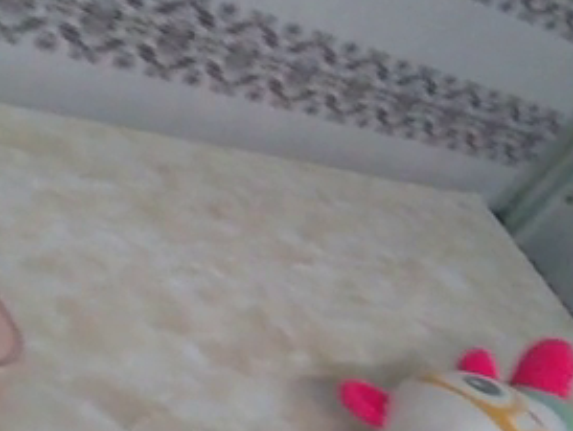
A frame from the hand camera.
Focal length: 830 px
more distant of point (42, 308) / point (17, 149): Point (17, 149)
farther one between point (187, 404) and point (222, 15): Point (222, 15)
depth of point (1, 250): 17.5 in
